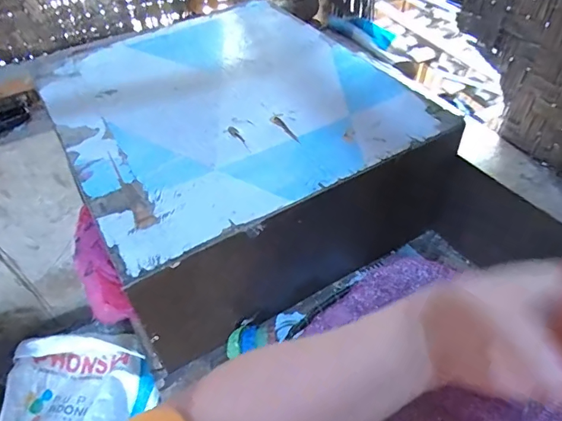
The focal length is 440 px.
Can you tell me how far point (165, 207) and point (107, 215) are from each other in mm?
72

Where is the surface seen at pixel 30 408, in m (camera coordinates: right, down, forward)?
(-0.747, 0.589, 1.284)

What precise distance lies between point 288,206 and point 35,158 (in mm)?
808

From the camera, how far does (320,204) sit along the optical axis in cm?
57.3

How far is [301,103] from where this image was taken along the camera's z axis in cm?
70.8

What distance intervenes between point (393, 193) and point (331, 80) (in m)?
0.229

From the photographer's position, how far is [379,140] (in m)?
0.629

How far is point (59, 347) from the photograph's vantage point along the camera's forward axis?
4.501 ft

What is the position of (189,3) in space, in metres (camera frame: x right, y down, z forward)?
(-0.238, -0.539, 1.130)

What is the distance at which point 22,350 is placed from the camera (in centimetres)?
134.3

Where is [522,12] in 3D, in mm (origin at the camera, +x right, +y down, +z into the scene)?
(393, -323, 727)

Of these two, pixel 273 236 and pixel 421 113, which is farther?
pixel 421 113

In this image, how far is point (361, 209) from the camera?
63.5 cm

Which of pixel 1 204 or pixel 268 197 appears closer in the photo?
pixel 268 197

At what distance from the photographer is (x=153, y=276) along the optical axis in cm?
48.0

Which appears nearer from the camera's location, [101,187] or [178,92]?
[101,187]

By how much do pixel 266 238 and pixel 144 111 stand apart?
327mm

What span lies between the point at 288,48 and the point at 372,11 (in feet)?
1.290

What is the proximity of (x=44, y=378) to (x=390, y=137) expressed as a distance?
1.283m

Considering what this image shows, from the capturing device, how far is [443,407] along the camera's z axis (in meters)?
0.404

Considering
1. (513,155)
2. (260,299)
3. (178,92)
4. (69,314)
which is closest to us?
(260,299)

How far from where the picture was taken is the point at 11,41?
1006mm

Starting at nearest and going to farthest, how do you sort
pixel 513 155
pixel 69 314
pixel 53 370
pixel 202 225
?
pixel 202 225, pixel 513 155, pixel 53 370, pixel 69 314
